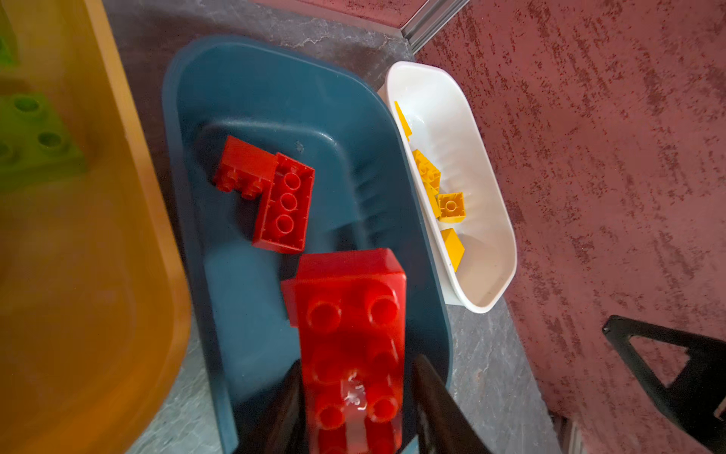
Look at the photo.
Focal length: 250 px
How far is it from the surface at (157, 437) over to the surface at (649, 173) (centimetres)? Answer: 53.3 centimetres
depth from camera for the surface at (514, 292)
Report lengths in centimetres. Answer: 48.5 centimetres from the camera.
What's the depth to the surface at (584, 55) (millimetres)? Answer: Close to 328 millimetres.
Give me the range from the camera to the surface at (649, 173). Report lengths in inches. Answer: Around 12.6 inches.
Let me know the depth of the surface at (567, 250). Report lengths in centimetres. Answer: Roughly 40.5 centimetres.
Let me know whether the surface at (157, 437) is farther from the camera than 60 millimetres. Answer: yes
